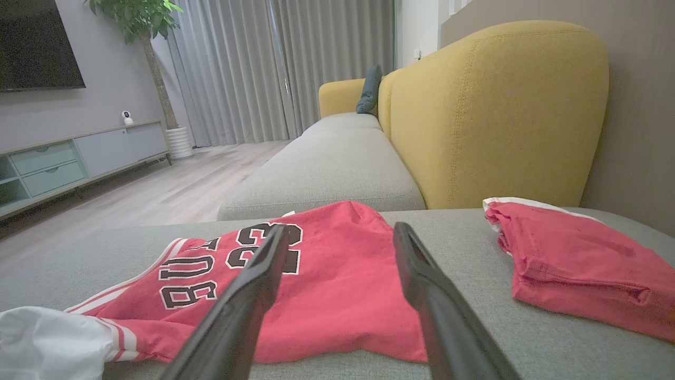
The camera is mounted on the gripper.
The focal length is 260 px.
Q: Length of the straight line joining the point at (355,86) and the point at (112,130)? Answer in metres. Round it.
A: 2.3m.
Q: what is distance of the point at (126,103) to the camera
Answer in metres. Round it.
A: 2.8m.
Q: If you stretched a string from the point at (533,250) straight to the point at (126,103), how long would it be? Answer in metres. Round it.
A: 3.8m.
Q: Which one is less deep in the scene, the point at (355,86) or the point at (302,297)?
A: The point at (302,297).
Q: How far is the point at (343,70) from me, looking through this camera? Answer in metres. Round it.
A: 3.5m.
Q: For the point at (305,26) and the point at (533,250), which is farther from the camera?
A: The point at (305,26).
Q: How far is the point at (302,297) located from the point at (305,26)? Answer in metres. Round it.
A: 3.9m.
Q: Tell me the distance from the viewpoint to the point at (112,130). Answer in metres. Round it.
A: 2.3m.
